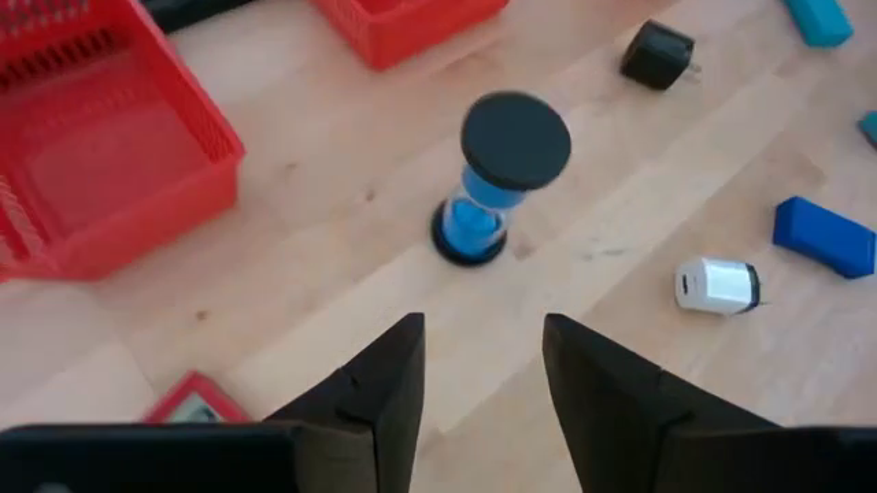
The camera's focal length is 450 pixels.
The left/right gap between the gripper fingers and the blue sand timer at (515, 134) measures 2.0 cm to the right.
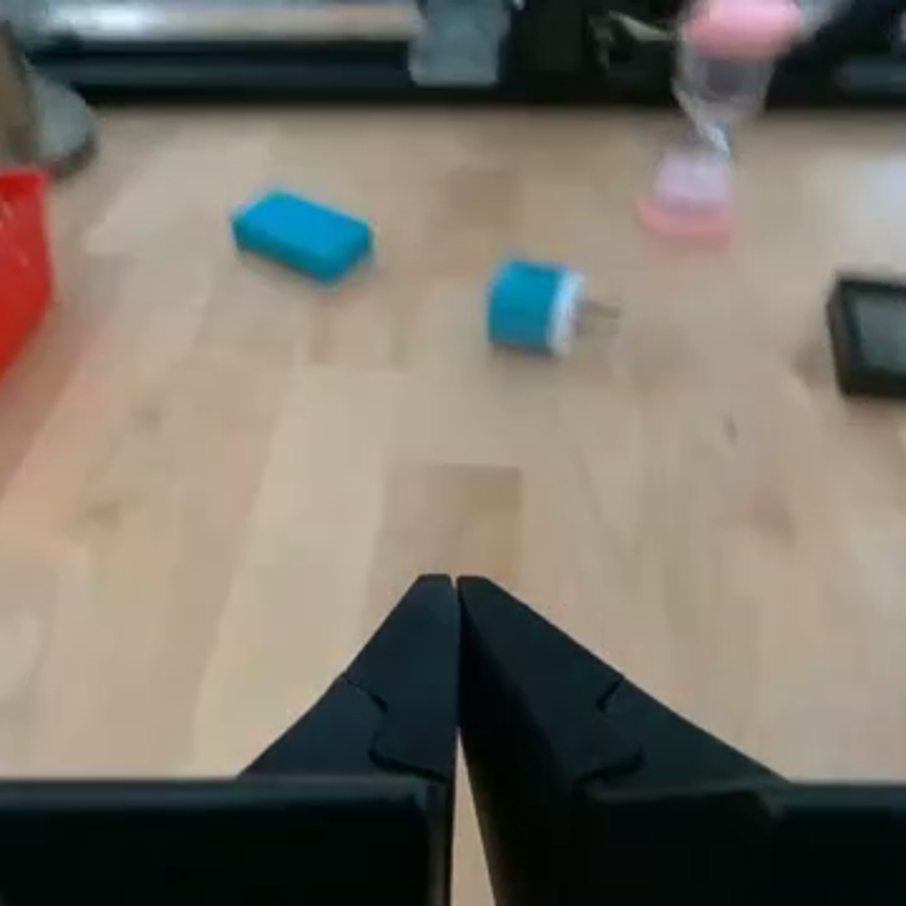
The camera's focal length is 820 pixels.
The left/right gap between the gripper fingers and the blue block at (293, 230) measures 4.9 cm to the left.
